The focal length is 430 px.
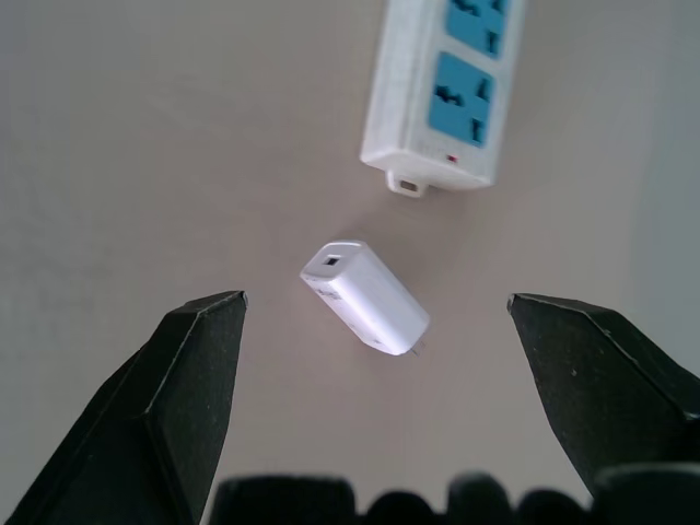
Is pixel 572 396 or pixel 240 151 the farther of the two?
pixel 240 151

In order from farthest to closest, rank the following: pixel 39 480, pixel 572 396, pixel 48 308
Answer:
1. pixel 48 308
2. pixel 572 396
3. pixel 39 480

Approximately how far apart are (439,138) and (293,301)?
0.100m

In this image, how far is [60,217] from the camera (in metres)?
0.161

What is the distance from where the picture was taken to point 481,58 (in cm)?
19.8

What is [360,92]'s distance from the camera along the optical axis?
0.702 ft

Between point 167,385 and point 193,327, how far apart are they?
0.041 feet

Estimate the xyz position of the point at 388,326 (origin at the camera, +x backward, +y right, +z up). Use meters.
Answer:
(-0.188, 0.020, -0.028)

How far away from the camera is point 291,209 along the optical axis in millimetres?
204

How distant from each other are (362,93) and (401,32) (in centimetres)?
3.3

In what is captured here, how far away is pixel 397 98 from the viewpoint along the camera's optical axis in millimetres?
189

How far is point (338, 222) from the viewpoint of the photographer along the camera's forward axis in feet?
0.699

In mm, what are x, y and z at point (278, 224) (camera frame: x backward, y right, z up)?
(-201, -30, 17)

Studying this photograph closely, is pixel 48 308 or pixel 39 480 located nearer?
pixel 39 480

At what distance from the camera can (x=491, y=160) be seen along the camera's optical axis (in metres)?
0.208

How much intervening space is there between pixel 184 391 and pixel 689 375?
0.077 metres

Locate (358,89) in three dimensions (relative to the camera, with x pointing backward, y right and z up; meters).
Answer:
(-0.213, 0.007, 0.085)

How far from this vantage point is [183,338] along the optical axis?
0.230 feet

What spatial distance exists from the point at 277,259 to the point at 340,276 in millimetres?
40

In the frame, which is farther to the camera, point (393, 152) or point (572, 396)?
point (393, 152)

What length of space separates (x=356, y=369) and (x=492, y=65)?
0.161m

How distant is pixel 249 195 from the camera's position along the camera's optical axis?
0.194m

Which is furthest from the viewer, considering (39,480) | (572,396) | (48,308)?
(48,308)
